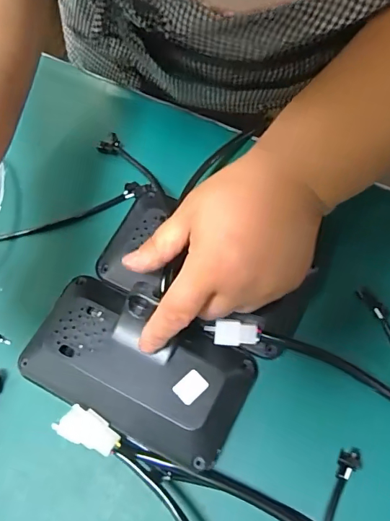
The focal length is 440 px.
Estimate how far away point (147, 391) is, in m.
0.287
